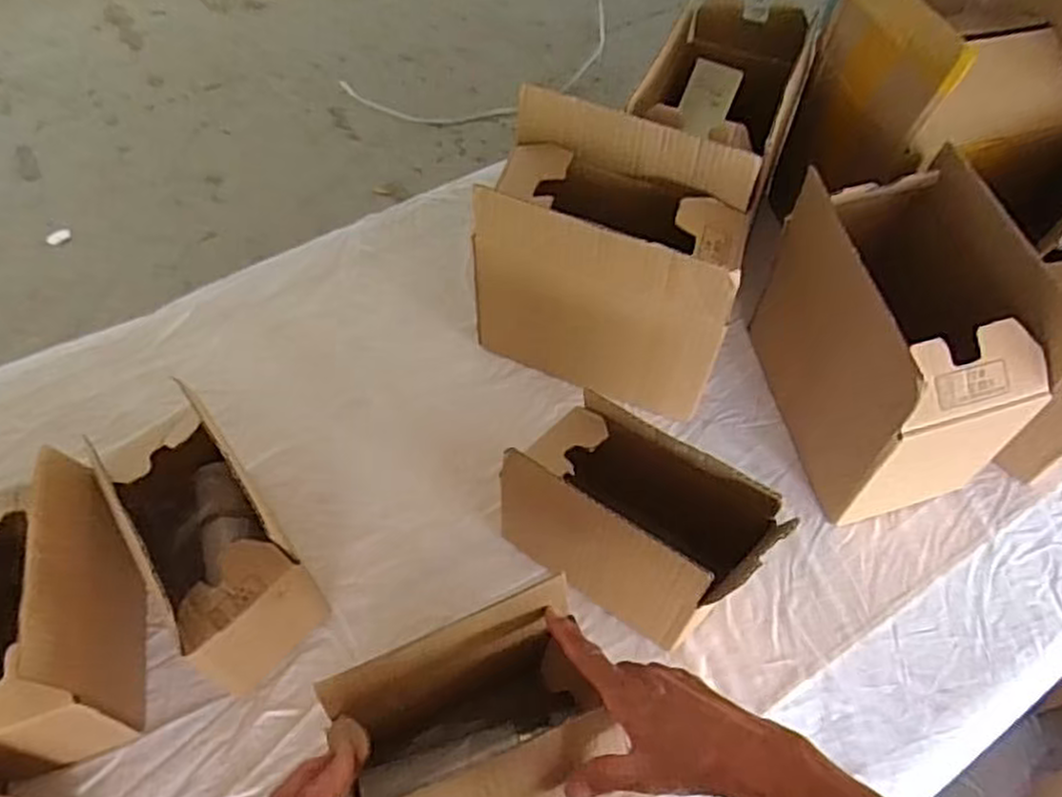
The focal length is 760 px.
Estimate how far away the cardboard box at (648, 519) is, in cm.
61.6
